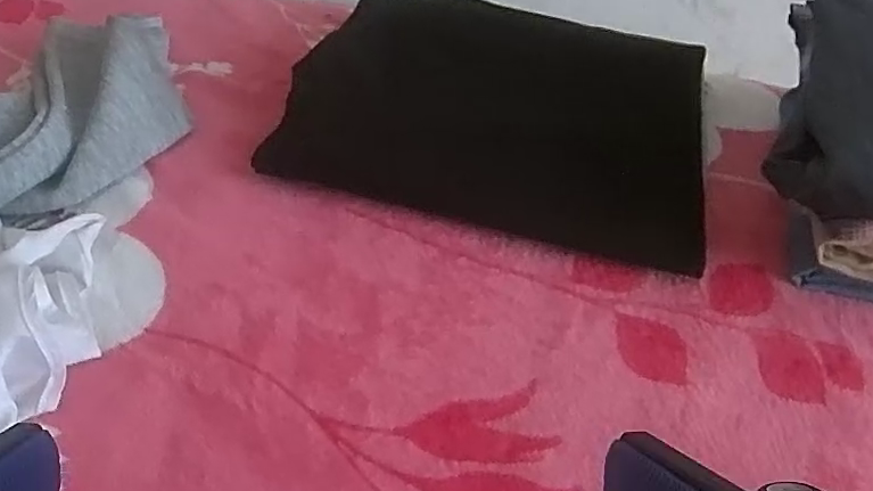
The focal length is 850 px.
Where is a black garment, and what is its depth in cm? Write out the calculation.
Location: (451, 105)
Opposite edges: (294, 72), (701, 164)
Span in pixels = sqrt((701 - 294)^2 + (164 - 72)^2) = 417 px
Real span ≈ 28.8 cm
Depth = focal length * real span / span in pixels = 850 * 28.8 / 417 = 58.7 cm
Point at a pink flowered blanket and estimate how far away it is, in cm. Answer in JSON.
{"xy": [349, 430], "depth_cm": 41.6}
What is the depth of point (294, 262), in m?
0.498
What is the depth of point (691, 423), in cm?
41.3
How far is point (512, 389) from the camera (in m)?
0.434
